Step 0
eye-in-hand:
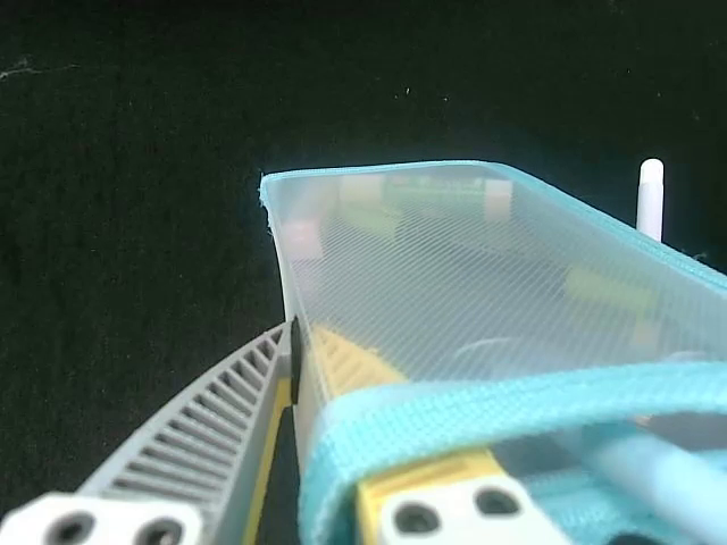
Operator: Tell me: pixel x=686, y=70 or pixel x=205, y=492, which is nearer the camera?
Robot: pixel x=205, y=492
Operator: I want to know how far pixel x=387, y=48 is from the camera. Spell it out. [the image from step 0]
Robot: three hundred forty-seven millimetres
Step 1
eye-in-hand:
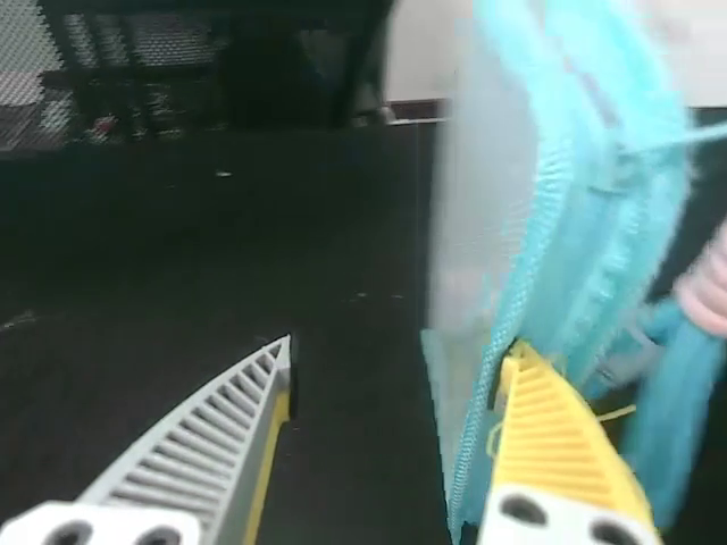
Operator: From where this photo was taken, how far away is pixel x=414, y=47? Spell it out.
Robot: four hundred sixty-eight millimetres
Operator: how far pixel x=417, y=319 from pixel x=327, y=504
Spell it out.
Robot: one hundred thirty-two millimetres
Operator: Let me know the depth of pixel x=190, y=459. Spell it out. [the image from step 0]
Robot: eighty-nine millimetres
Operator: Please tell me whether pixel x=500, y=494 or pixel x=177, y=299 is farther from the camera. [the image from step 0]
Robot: pixel x=177, y=299
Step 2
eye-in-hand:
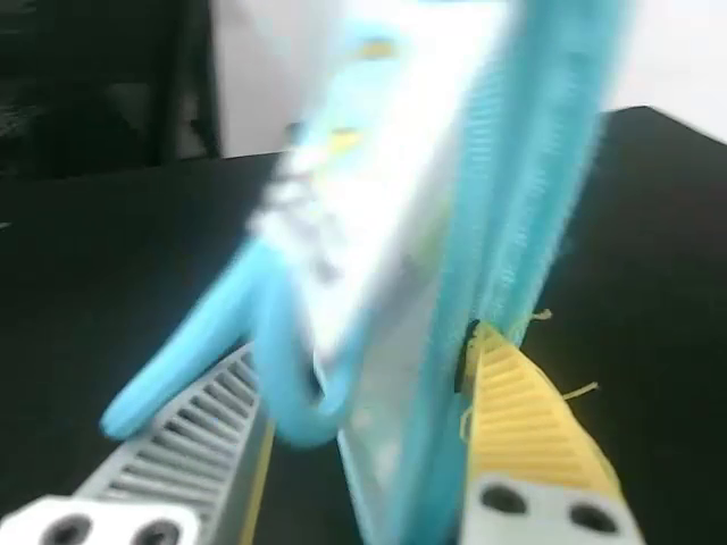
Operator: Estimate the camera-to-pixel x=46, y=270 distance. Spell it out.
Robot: three hundred seventy-six millimetres
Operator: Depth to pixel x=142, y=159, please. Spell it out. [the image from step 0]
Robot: three hundred forty millimetres
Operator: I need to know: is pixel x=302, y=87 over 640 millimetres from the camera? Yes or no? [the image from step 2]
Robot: yes
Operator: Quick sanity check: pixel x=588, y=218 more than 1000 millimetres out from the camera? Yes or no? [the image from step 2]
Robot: no
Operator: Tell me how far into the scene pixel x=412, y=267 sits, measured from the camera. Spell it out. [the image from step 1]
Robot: three hundred seventy-nine millimetres
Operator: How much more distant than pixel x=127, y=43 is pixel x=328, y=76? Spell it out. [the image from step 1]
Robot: seventy-one millimetres
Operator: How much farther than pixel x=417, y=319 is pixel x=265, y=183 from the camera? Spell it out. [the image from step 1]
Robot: one hundred nineteen millimetres
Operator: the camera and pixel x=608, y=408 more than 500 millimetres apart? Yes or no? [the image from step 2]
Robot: no
